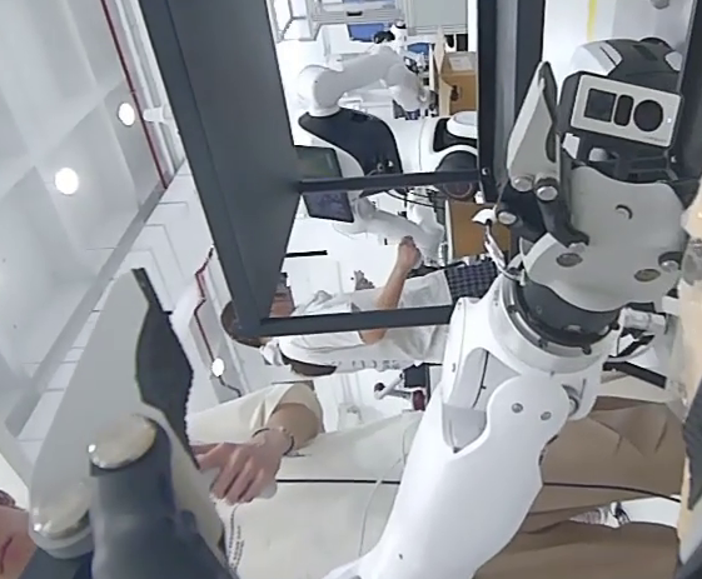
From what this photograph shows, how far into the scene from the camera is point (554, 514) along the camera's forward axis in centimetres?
81.5

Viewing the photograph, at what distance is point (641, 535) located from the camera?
0.80m

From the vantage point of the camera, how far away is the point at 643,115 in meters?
0.29

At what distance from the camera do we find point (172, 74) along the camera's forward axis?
0.57 meters

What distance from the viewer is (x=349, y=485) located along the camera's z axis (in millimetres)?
938

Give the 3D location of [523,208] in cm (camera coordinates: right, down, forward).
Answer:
(7.4, -3.3, 25.9)

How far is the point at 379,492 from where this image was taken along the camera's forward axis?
3.024 ft

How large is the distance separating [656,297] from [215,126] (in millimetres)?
489

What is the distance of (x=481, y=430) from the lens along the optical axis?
386 millimetres

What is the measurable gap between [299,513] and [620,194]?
790 millimetres

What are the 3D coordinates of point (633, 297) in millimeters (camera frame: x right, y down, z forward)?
(129, 8, 264)

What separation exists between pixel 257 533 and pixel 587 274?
0.79 m

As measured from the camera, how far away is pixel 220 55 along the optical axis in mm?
651

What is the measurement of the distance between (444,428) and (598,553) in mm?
518

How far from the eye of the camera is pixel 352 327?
30.19 inches

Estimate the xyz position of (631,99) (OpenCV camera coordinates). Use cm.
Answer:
(14.9, -9.9, 29.6)
